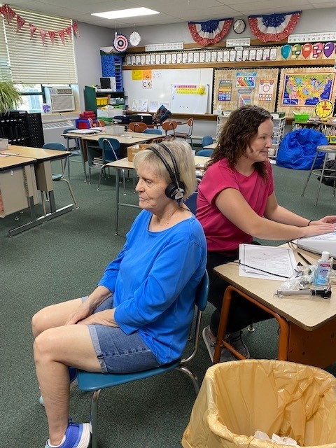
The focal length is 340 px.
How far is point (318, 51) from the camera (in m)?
6.54
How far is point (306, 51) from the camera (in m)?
6.62
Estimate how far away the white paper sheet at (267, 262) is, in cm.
145.4
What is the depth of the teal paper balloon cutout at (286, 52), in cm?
679.7
